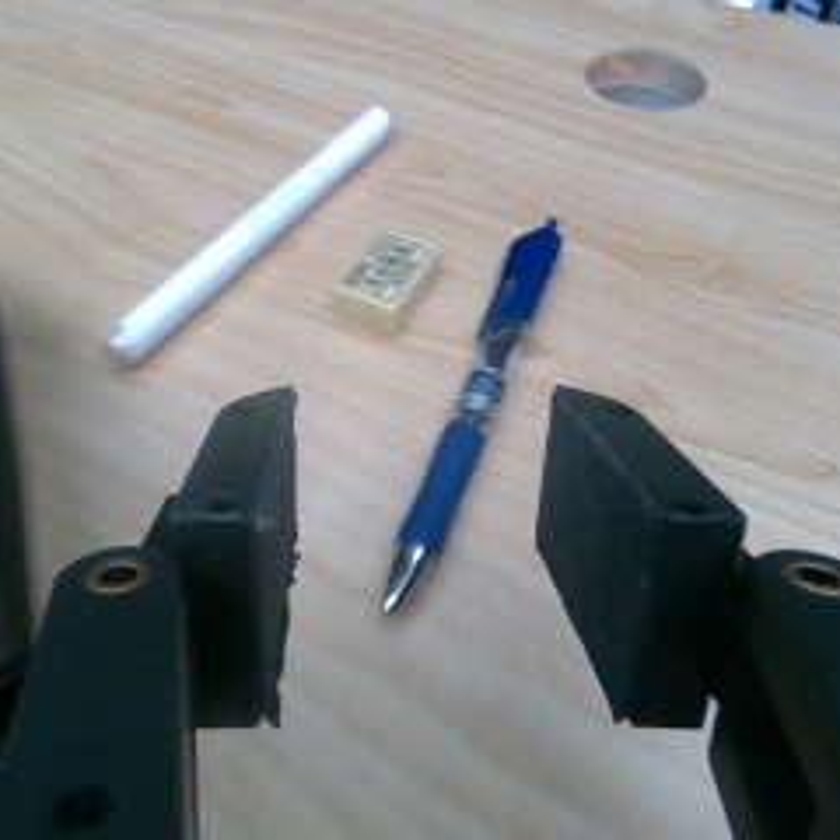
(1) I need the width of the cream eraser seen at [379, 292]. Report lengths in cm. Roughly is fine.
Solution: 2
